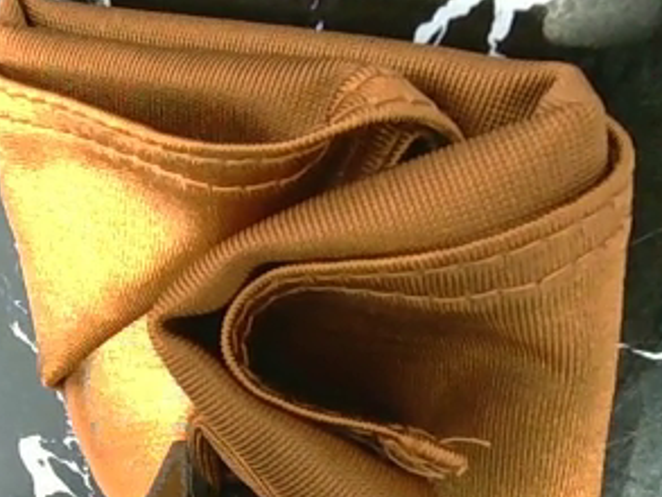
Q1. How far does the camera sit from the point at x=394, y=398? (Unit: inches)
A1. 4.1

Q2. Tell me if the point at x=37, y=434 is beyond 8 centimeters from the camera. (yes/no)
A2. yes

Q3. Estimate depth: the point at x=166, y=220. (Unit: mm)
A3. 102

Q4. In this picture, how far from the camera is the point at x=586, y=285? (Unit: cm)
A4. 9.2

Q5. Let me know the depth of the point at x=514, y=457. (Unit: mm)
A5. 104

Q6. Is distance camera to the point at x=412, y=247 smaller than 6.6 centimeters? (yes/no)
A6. no

